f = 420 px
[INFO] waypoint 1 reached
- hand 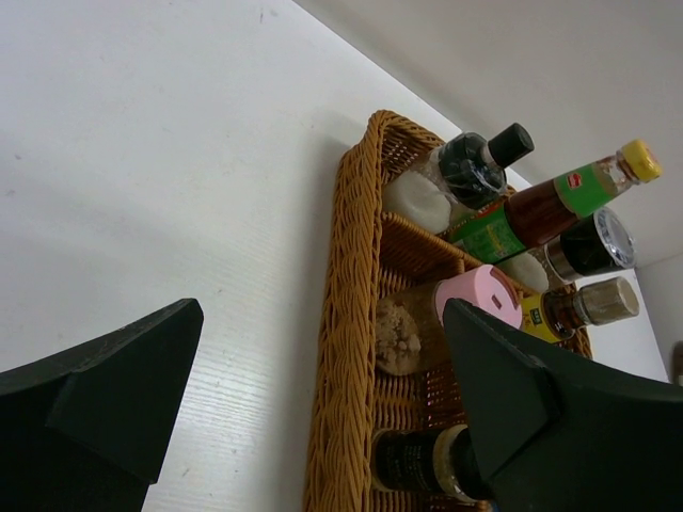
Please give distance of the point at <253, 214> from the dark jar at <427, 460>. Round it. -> ~0.21 meters
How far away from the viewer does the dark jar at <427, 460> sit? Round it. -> ~0.23 meters
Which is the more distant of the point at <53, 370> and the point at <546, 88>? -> the point at <546, 88>
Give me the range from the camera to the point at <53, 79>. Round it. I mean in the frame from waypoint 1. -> ~0.27 meters
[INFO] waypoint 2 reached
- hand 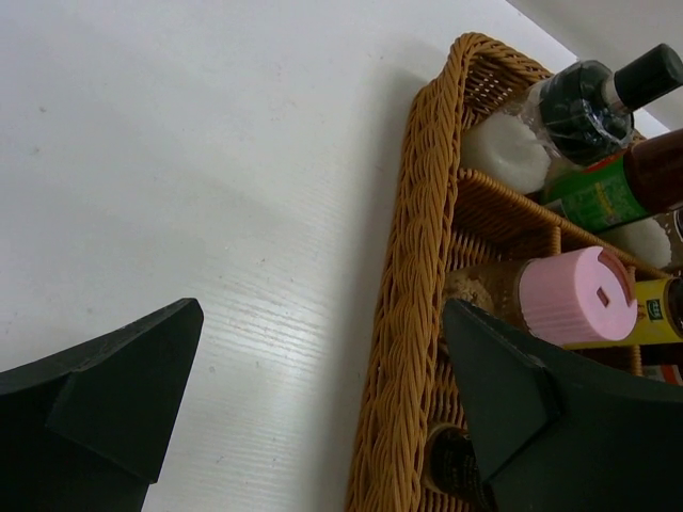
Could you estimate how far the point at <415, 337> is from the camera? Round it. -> ~0.21 meters
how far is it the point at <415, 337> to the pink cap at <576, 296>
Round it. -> ~0.08 meters
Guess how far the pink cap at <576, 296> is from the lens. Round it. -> ~0.19 meters
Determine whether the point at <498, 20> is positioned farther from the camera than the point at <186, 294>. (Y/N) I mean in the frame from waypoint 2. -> Y
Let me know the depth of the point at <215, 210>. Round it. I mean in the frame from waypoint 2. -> ~0.24 meters
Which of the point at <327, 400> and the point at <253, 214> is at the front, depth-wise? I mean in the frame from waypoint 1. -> the point at <327, 400>
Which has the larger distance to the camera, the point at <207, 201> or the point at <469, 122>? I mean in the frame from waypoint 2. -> the point at <469, 122>
